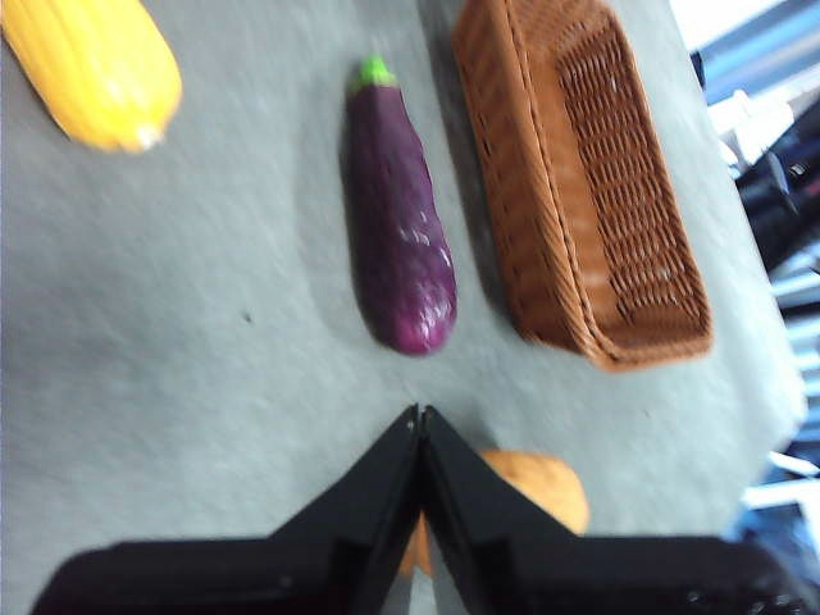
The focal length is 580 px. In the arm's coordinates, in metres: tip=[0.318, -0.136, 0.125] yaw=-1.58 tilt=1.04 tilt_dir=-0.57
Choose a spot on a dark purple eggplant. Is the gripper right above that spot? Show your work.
Dark purple eggplant: pixel (399, 224)
Going straight down, the gripper lands at: (206, 489)
Error right in the image ≈ 0.056 m
Error up in the image ≈ 0.120 m
Image right, in the arm's axes = (cos(yaw), sin(yaw)) = (cos(-1.58), sin(-1.58)) = (-0.009, -1.000)
Image up, in the arm's axes = (-sin(yaw), cos(yaw)) = (1.000, -0.009)
Move = error right * image right + error up * image up = 0.056 * (-0.009, -1.000) + 0.120 * (1.000, -0.009) = (0.119, -0.057) m
Goal = tip + move = (0.318, -0.136) + (0.119, -0.057) = (0.437, -0.193) m
Distance to move = sqrt(0.119^2 + (-0.057)^2) = 0.132 m
Lined up (within 0.02 m)? 0.132 >= 0.02, so no
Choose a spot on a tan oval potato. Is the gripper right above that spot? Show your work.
Tan oval potato: pixel (537, 479)
Going straight down, the gripper lands at: (206, 489)
Error right in the image ≈ 0.126 m
Error up in the image ≈ 0.011 m
Image right, in the arm's axes = (cos(yaw), sin(yaw)) = (cos(-1.58), sin(-1.58)) = (-0.009, -1.000)
Image up, in the arm's axes = (-sin(yaw), cos(yaw)) = (1.000, -0.009)
Move = error right * image right + error up * image up = 0.126 * (-0.009, -1.000) + 0.011 * (1.000, -0.009) = (0.010, -0.126) m
Goal = tip + move = (0.318, -0.136) + (0.010, -0.126) = (0.328, -0.262) m
Distance to move = sqrt(0.010^2 + (-0.126)^2) = 0.126 m
Lined up (within 0.02 m)? 0.126 >= 0.02, so no
